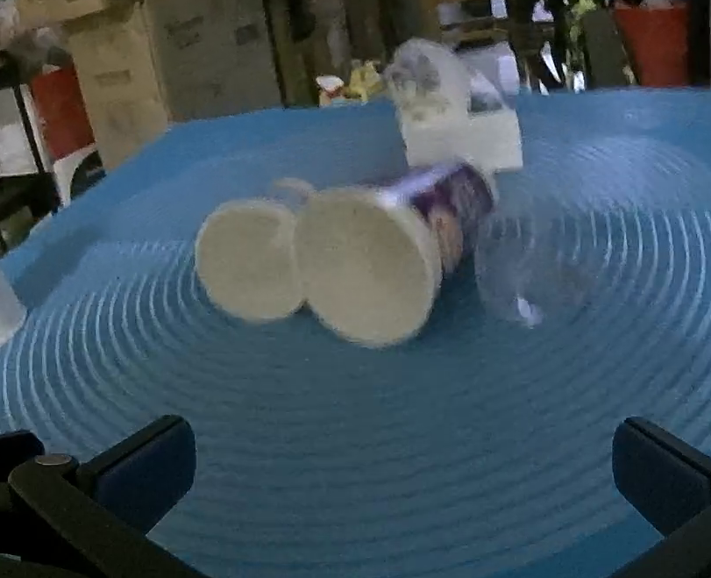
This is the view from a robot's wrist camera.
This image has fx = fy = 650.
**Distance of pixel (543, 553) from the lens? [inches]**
8.0 in

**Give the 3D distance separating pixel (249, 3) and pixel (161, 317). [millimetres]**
1136 mm

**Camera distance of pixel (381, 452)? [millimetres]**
260 mm

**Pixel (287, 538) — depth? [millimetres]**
230 mm

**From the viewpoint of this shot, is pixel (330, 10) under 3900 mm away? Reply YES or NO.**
YES

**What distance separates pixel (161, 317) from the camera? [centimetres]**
38.6 cm

